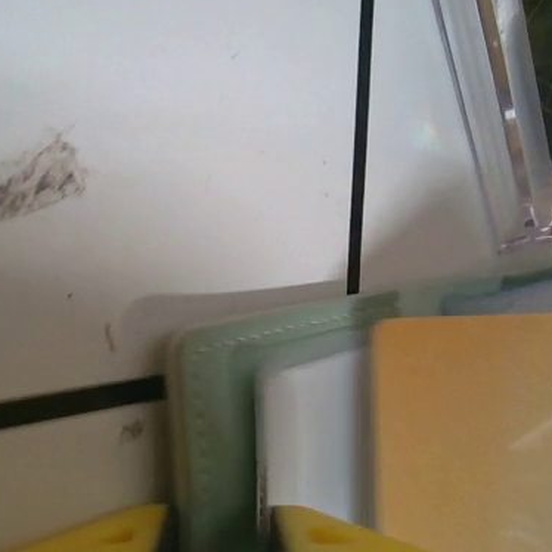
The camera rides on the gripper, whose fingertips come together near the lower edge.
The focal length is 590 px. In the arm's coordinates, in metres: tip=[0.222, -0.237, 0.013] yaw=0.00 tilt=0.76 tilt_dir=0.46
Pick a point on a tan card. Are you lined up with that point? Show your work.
Tan card: pixel (475, 464)
Going straight down, the gripper lands at: (219, 529)
Error right in the image ≈ 0.043 m
Error up in the image ≈ 0.007 m
Image right, in the arm's axes = (cos(yaw), sin(yaw)) = (cos(0.00), sin(0.00)) = (1.000, 0.000)
Image up, in the arm's axes = (-sin(yaw), cos(yaw)) = (0.000, 1.000)
Move = error right × image right + error up × image up = 0.043 × (1.000, 0.000) + 0.007 × (0.000, 1.000) = (0.043, 0.007) m
Goal = tip + move = (0.222, -0.237) + (0.043, 0.007) = (0.265, -0.230) m
Distance to move = √(0.043² + 0.007²) = 0.044 m
Lined up (within 0.02 m)? 0.044 ≥ 0.02, so no
